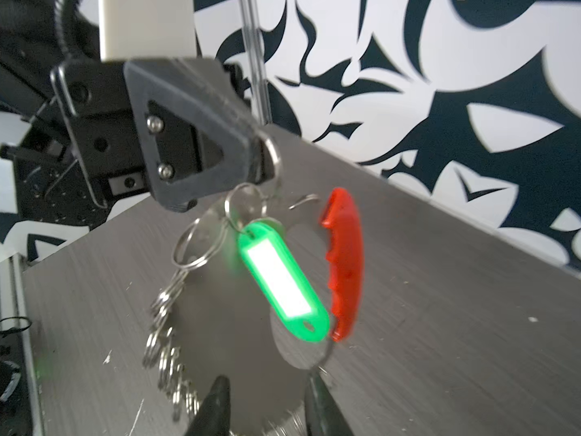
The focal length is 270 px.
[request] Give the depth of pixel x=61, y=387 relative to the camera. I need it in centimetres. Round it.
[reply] 38
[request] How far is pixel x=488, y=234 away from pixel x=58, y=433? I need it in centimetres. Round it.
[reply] 72
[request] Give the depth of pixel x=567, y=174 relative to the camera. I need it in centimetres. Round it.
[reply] 42
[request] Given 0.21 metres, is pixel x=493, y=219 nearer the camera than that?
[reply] No
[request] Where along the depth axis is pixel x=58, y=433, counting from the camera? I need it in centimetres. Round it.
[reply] 34
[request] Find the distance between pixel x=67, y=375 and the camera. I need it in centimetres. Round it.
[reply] 39
